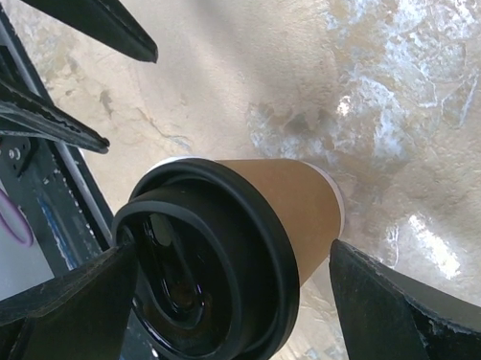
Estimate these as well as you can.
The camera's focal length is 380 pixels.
Query: Quick one: lateral offset from the jaws to the black lid at (216, 298)? Use a full sentence.
Result: To line the gripper up with the black lid at (216, 298), it needs to move 5 mm to the left.
